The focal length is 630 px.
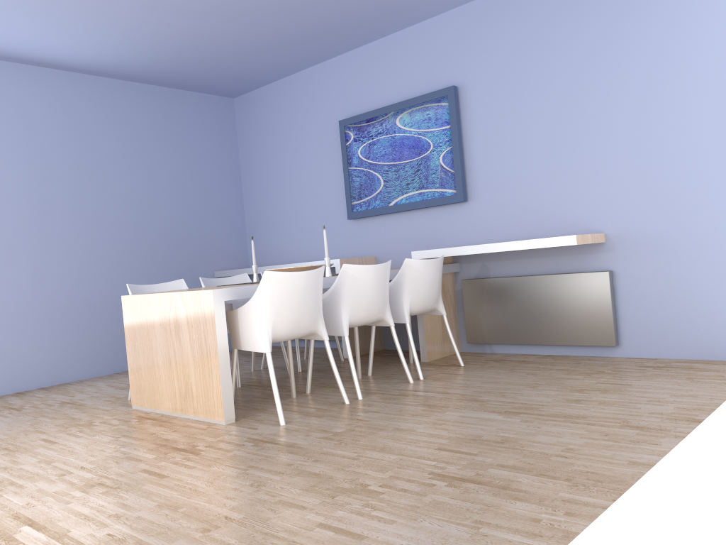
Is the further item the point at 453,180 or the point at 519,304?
the point at 453,180

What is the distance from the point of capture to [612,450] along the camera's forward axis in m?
2.36

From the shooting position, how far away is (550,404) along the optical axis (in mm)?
3138

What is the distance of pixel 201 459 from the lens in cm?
273

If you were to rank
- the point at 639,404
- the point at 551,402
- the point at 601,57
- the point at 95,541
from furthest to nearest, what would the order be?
1. the point at 601,57
2. the point at 551,402
3. the point at 639,404
4. the point at 95,541

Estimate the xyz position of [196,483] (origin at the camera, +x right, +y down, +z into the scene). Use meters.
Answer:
(-0.64, 0.81, 2.41)

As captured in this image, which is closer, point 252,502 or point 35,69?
point 252,502

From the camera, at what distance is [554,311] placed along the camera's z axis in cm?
444

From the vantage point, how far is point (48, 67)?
5387 mm

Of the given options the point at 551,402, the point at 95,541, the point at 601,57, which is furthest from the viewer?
the point at 601,57

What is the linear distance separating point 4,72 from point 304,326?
365cm

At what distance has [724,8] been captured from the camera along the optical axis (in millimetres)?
3680

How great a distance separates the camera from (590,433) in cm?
259

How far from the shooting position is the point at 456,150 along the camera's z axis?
4899 millimetres

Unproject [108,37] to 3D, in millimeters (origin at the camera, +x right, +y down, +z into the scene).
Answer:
(-1965, -1812, 4861)

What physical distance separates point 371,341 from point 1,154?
133 inches

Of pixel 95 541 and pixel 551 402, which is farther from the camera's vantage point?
pixel 551 402

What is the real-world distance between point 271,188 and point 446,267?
7.97 ft

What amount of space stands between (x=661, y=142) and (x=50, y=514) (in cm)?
384

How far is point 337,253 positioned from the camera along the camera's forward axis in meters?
5.94

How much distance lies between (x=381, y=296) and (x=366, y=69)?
99.9 inches

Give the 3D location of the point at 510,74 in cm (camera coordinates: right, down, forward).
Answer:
(108, -145, 462)

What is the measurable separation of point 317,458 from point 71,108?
4.37 m
